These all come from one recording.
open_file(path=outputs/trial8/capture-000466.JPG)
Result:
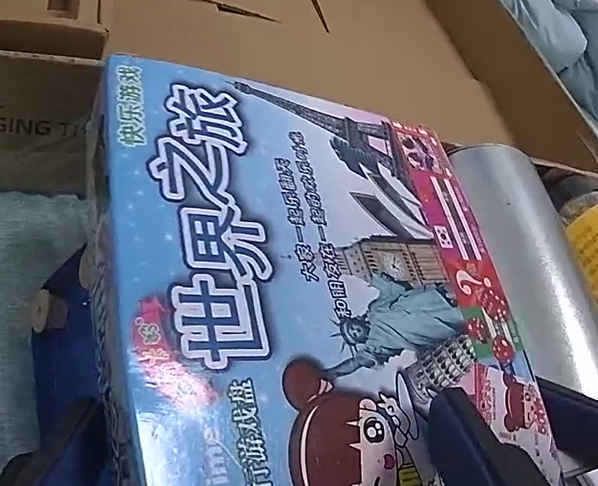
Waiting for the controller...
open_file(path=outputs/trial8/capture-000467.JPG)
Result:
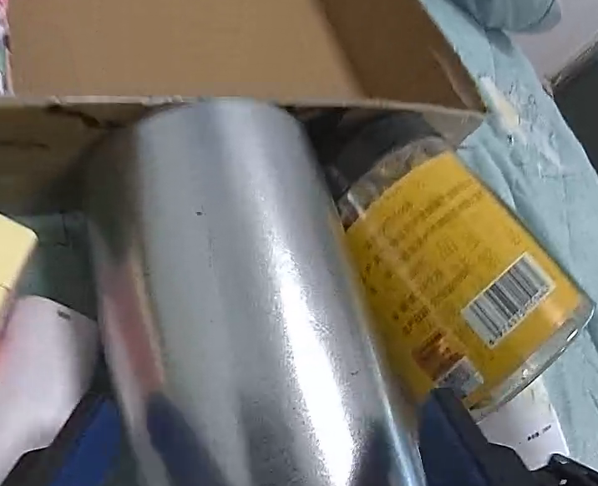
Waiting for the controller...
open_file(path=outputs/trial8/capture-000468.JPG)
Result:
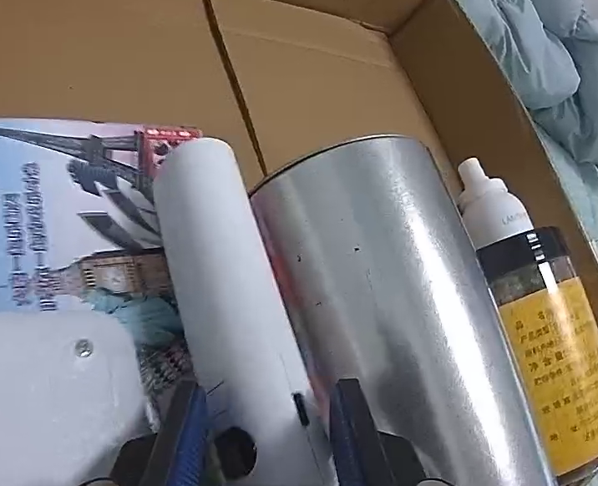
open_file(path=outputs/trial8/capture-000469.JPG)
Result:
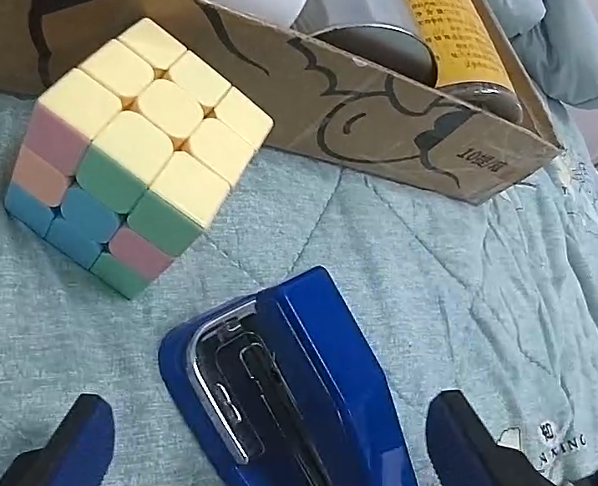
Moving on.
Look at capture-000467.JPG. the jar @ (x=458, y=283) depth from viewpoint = 176 mm
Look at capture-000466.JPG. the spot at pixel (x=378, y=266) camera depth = 138 mm
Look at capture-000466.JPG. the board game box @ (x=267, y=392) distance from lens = 103 mm
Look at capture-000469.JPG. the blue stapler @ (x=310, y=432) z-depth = 156 mm
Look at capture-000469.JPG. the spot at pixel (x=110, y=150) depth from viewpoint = 128 mm
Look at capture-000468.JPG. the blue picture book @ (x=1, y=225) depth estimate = 135 mm
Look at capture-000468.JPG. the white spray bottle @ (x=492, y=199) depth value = 299 mm
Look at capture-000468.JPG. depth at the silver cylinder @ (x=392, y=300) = 156 mm
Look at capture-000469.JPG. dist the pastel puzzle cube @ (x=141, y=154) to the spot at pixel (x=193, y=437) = 93 mm
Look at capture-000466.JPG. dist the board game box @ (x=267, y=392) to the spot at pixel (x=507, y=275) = 140 mm
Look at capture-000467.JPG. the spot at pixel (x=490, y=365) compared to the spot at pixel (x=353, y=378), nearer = the spot at pixel (x=353, y=378)
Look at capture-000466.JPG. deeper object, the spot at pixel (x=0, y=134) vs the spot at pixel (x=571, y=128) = the spot at pixel (x=571, y=128)
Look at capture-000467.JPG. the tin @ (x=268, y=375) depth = 123 mm
